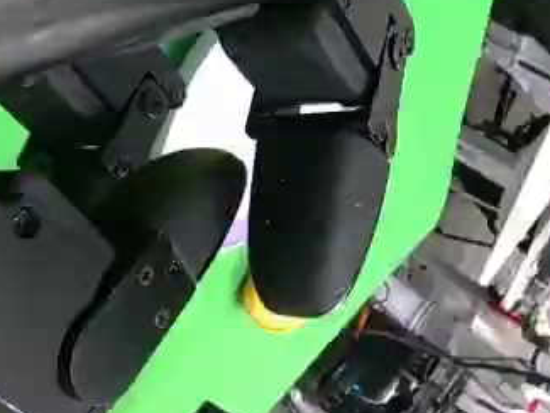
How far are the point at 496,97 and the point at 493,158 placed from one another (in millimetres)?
2156

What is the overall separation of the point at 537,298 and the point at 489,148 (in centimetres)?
171.5

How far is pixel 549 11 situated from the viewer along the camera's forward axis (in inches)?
38.65

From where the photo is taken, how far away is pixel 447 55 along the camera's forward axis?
65.7cm

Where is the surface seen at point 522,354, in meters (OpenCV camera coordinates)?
(1.065, 0.640, 2.851)

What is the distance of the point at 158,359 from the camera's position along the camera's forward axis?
0.49 meters

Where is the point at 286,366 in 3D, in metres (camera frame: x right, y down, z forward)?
(0.014, 0.182, 0.770)

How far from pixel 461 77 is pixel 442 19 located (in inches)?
5.62

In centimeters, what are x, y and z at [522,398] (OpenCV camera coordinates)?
(104.6, 81.6, 280.6)

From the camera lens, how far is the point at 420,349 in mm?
2851

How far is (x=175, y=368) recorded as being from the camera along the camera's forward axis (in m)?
0.53

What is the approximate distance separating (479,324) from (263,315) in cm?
247.4

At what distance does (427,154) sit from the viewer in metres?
0.78

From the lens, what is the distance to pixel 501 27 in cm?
106.4

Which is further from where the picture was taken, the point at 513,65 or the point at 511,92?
the point at 511,92

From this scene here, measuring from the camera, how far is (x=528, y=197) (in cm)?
137.2

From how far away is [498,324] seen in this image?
2906 mm

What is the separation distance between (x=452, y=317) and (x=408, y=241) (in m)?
2.02

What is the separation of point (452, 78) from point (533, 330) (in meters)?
2.44
